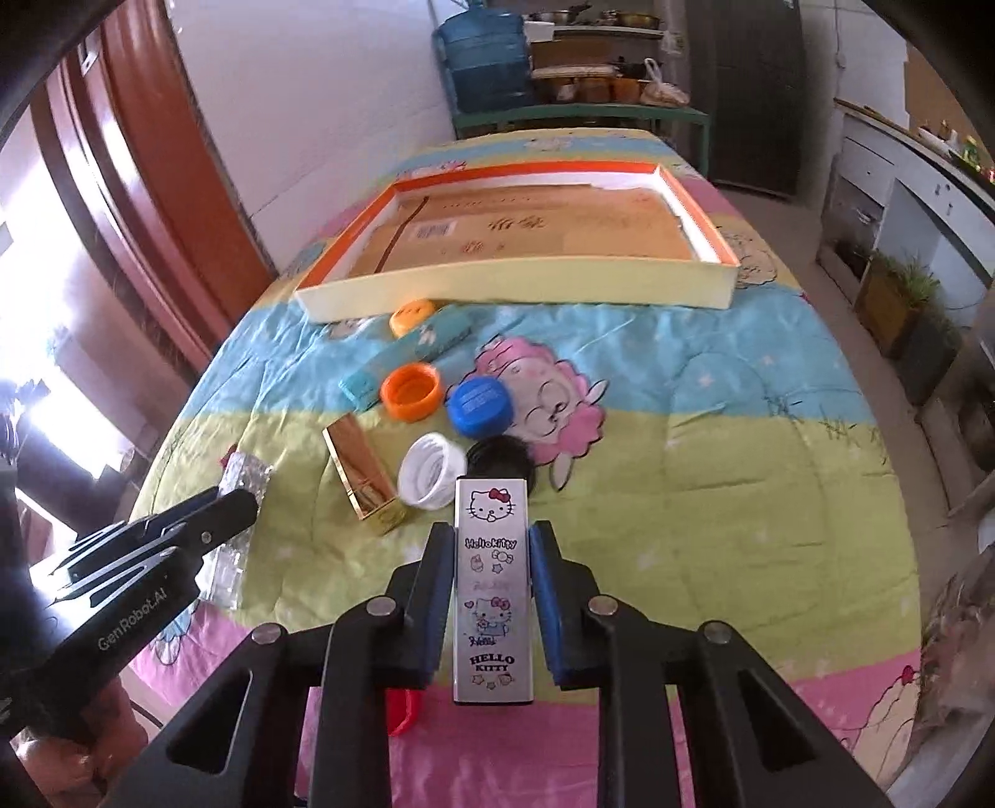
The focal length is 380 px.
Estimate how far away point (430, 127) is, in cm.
73.6
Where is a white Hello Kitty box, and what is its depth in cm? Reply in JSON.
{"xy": [492, 585], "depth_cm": 11.0}
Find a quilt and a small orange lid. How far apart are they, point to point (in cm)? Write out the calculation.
Quilt: pixel (714, 435), depth ≈ 15.6 cm
Small orange lid: pixel (411, 315), depth ≈ 22.4 cm
Difference in the image plane ≈ 17.0 cm
Depth difference = 22.4 - 15.6 = 6.8 cm
Distance = √(difference in the image plane² + depth difference²) = √(17.0² + 6.8²) = 18.3 cm
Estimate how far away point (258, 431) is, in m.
0.206
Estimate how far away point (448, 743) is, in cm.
10.2
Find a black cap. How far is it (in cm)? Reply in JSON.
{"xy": [500, 457], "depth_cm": 15.7}
